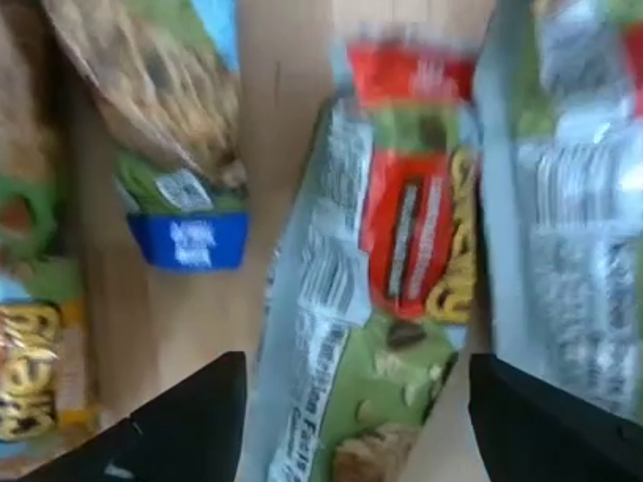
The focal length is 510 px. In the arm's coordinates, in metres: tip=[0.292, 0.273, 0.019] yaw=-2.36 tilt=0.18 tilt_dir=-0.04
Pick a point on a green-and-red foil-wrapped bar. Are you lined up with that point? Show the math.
Green-and-red foil-wrapped bar: pixel (394, 312)
Where the gripper would land: (358, 374)
Gap right in the picture ≈ 0.006 m
Gap up in the picture ≈ 0.016 m
Picture right, in the arm's axes = (cos(yaw), sin(yaw)) = (cos(-2.36), sin(-2.36)) = (-0.710, -0.704)
Picture up, in the arm's axes = (-sin(yaw), cos(yaw)) = (0.704, -0.710)
Move = gap right × picture right + gap up × picture up = 0.006 × (-0.710, -0.704) + 0.016 × (0.704, -0.710) = (0.007, -0.016) m
Target = tip + move = (0.292, 0.273) + (0.007, -0.016) = (0.299, 0.257) m
Length of the move = √(0.007² + (-0.016)²) = 0.017 m
Lined up (within 0.02 m)? 0.017 < 0.02, so yes
